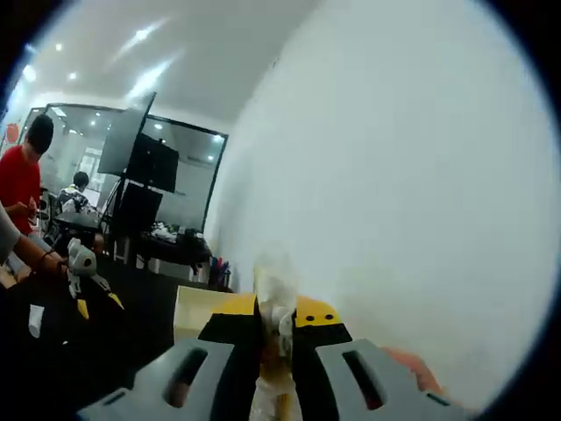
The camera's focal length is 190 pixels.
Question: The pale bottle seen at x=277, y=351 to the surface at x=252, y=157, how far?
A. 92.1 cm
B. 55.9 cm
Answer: A. 92.1 cm

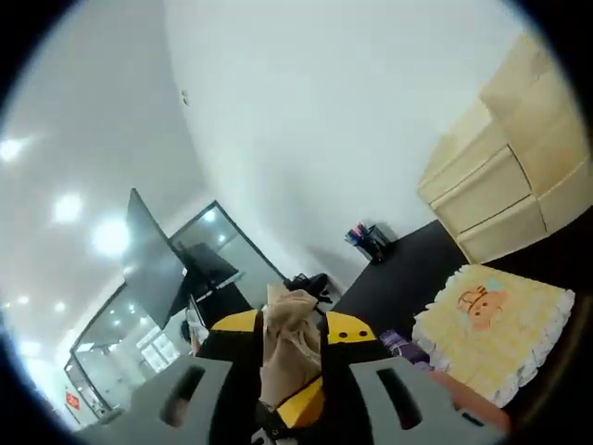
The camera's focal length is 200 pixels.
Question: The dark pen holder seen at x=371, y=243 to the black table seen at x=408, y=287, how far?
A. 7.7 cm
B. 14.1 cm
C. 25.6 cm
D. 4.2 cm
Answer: C. 25.6 cm

